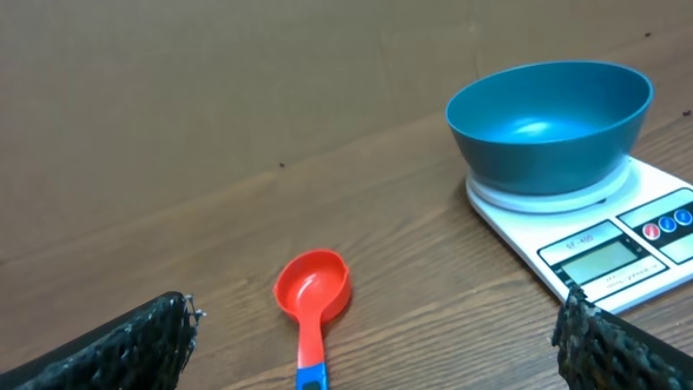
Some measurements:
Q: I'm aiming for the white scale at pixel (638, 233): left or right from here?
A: right
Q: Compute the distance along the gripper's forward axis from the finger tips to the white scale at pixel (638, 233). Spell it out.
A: seventeen centimetres
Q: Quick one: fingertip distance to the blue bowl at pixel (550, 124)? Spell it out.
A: thirty-seven centimetres
